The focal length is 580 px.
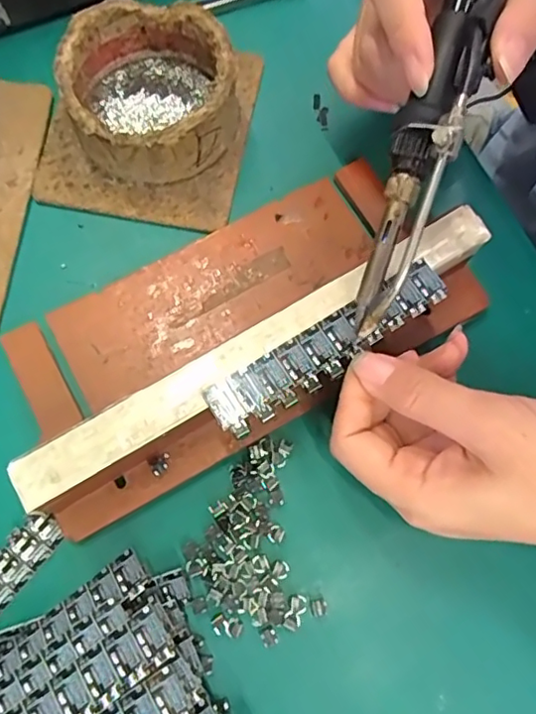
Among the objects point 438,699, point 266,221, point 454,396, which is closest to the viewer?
point 454,396

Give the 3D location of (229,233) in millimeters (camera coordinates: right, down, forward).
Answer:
(-19, -61, 285)

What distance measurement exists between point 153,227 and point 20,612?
0.185m

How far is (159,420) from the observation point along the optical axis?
0.740ft

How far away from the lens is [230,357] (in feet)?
0.765

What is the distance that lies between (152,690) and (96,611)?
3.5cm

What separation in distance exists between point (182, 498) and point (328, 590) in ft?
0.241

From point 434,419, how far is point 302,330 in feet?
0.207

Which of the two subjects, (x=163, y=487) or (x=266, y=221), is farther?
(x=266, y=221)

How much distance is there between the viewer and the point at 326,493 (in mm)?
252

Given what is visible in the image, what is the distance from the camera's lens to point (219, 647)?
23.5cm

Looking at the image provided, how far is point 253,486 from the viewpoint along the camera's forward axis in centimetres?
25.3

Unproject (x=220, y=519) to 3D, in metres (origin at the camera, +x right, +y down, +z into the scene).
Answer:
(-0.020, 0.070, 0.248)

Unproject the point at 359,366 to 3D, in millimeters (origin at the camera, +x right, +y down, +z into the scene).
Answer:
(37, 4, 231)

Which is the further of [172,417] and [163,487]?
[163,487]

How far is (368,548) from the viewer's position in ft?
0.809

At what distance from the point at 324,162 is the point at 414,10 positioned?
10.2 centimetres

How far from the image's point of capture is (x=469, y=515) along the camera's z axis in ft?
0.665

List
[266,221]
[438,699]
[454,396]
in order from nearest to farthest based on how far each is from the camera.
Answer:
[454,396]
[438,699]
[266,221]

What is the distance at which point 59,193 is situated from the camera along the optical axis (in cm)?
29.3

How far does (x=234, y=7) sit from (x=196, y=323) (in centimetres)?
19.6

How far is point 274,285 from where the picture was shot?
0.277 meters

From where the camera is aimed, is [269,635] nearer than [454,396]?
No
